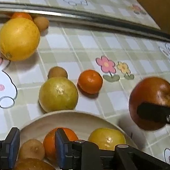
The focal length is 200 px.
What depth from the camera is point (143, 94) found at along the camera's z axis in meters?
0.229

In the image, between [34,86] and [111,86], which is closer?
[34,86]

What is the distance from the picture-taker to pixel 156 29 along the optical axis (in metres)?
0.510

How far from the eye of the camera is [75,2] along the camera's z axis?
43.9 cm

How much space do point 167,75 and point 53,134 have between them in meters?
0.347

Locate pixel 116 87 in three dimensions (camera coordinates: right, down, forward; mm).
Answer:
(54, 4, 333)

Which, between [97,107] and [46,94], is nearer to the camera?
[46,94]

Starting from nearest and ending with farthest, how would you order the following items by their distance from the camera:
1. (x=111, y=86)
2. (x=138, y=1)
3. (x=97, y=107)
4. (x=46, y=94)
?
(x=46, y=94)
(x=97, y=107)
(x=111, y=86)
(x=138, y=1)

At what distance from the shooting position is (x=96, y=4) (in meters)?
0.481

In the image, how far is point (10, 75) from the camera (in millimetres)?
246

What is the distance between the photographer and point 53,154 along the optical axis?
0.611ft

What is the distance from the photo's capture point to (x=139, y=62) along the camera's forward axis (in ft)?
1.360

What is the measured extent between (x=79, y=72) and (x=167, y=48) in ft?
1.148

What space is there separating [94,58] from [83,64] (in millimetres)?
32

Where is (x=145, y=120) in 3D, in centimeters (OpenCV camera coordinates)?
(7.3, 4.0, 22.1)

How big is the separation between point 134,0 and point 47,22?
47.6 cm

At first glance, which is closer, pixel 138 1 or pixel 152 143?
pixel 152 143

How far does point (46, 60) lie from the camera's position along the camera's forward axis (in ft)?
0.950

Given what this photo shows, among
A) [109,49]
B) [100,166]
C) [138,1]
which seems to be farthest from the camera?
[138,1]

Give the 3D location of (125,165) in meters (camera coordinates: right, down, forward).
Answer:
(0.020, 0.036, 0.083)

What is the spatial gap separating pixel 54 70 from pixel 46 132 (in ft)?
0.283

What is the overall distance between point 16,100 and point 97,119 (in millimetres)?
102

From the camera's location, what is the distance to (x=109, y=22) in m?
0.406
